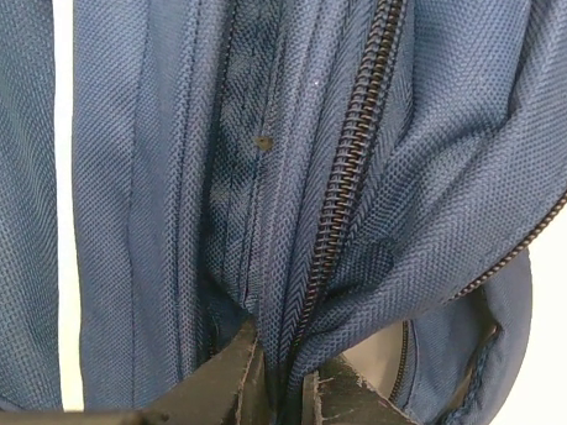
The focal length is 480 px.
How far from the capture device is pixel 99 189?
0.442 feet

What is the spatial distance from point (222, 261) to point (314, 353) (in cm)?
3.3

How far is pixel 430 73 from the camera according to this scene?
0.104 metres

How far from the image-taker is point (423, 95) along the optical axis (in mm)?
105

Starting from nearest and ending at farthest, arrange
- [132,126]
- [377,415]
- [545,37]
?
1. [377,415]
2. [545,37]
3. [132,126]

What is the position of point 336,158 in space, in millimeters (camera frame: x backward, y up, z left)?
(-101, 12, -12)

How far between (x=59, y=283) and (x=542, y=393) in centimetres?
28.2

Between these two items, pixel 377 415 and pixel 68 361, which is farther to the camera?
pixel 68 361

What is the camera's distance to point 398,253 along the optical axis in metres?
0.105

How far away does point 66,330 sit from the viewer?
0.153m

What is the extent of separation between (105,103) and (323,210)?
6.9 cm

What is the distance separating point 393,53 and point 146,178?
0.226ft

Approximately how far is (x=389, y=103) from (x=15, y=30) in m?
0.115

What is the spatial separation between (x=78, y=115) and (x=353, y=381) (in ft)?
0.335

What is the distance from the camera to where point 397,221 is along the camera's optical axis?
0.353 ft

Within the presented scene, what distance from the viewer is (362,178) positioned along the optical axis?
0.104 meters

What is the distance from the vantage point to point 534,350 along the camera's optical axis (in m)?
0.279

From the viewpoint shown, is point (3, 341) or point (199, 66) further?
point (3, 341)

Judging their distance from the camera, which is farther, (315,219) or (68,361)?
(68,361)

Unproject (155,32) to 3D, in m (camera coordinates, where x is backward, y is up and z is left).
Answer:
(-0.119, 0.044, 0.031)

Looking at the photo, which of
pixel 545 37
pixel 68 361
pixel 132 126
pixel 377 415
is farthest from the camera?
pixel 68 361

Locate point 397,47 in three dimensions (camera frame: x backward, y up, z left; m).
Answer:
(-0.101, 0.036, -0.025)

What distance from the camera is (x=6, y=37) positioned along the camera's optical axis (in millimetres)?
148
